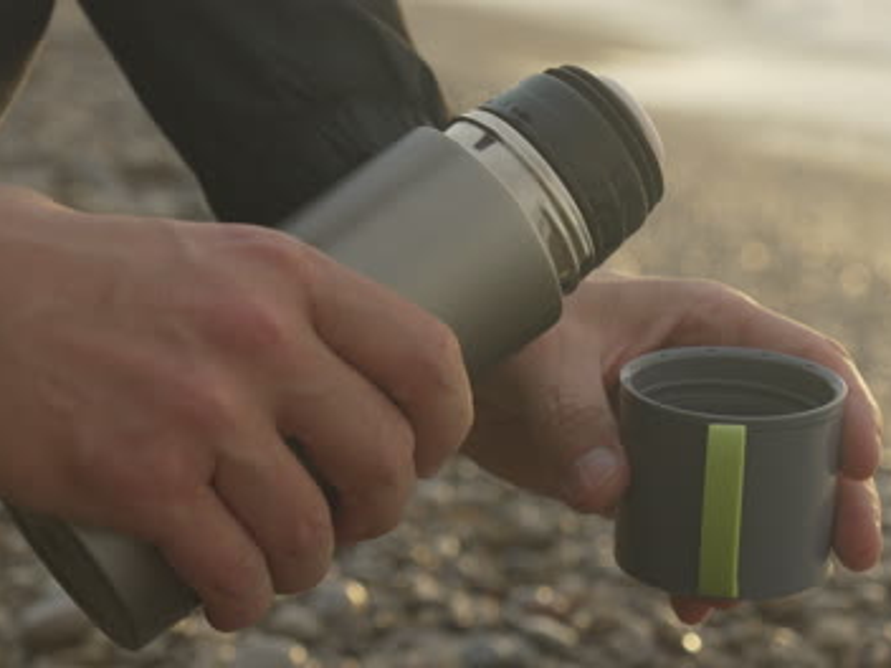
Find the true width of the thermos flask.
Approximately 6.7 centimeters.
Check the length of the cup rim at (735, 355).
Approximately 7.3 centimeters.
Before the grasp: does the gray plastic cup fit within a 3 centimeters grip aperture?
No.
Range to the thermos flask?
Approximately 63.0 centimeters.
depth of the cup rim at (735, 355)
Approximately 71.9 centimeters.
